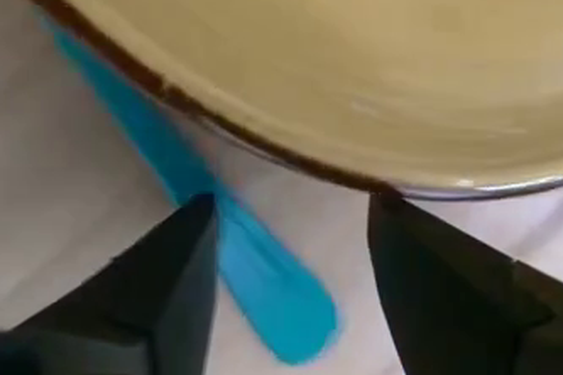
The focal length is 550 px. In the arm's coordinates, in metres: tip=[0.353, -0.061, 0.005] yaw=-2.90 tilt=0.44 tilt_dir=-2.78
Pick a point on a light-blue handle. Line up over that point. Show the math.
Light-blue handle: at (252, 264)
Going straight down, the gripper lands at: (284, 209)
Error right in the image ≈ -0.007 m
Error up in the image ≈ -0.012 m
Image right, in the arm's axes = (cos(yaw), sin(yaw)) = (cos(-2.90), sin(-2.90)) = (-0.971, -0.239)
Image up, in the arm's axes = (-sin(yaw), cos(yaw)) = (0.239, -0.971)
Move = error right × image right + error up × image up = -0.007 × (-0.971, -0.239) + (-0.012) × (0.239, -0.971) = (0.004, 0.013) m
Target = tip + move = (0.353, -0.061) + (0.004, 0.013) = (0.357, -0.048) m
Distance to move = √(0.004² + 0.013²) = 0.014 m
Lined up before moving (within 0.02 m)? 0.014 < 0.02, so yes
